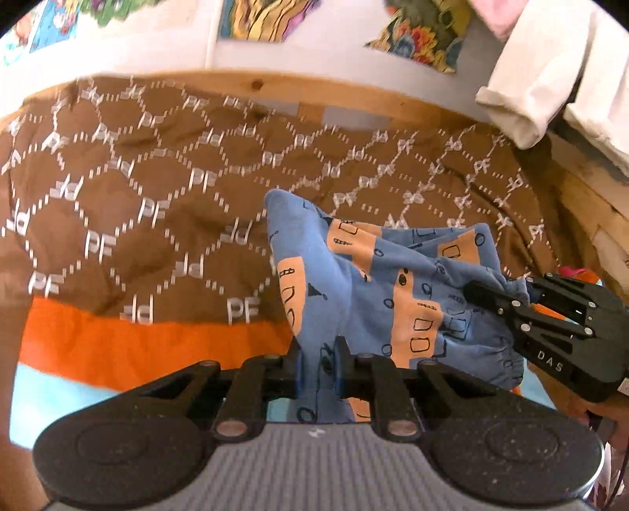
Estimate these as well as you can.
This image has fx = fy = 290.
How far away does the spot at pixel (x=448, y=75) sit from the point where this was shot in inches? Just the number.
20.5
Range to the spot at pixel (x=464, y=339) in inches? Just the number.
8.1
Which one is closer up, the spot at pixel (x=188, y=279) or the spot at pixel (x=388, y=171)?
spot at pixel (x=188, y=279)
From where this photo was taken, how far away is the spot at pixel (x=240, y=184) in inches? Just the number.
13.0
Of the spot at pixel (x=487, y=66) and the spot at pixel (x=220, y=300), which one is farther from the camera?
spot at pixel (x=487, y=66)
